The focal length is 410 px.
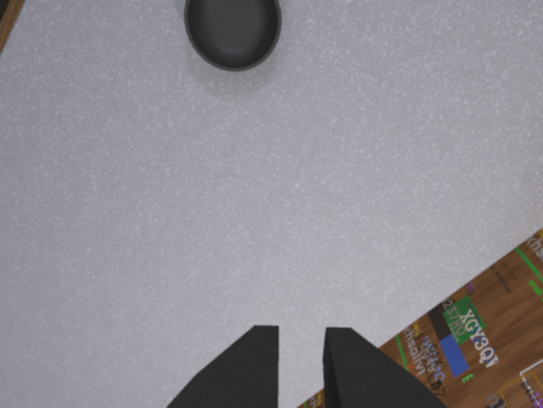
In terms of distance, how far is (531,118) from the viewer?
387 millimetres

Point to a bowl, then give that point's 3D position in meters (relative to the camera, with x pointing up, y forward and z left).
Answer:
(233, 31), at (0.148, 0.355, 0.033)

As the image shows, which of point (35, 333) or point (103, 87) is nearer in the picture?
point (103, 87)

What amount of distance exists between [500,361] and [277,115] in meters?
0.434

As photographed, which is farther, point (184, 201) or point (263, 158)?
point (184, 201)

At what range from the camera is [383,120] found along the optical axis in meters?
0.392

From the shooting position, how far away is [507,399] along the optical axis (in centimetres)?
49.8

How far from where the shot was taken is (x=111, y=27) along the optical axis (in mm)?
361

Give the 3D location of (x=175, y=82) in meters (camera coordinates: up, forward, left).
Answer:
(0.113, 0.382, 0.089)

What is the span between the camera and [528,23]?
34.8 cm

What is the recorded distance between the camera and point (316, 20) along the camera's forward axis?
0.353m

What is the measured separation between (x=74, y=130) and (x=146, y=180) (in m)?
0.084

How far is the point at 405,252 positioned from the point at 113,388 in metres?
0.455

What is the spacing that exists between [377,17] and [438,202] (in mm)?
197

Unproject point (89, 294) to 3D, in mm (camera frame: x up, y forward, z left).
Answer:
(-112, 511, 226)

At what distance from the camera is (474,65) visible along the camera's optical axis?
36.6 centimetres

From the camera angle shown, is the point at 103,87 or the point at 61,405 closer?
the point at 103,87

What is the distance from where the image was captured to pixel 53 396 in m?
0.610
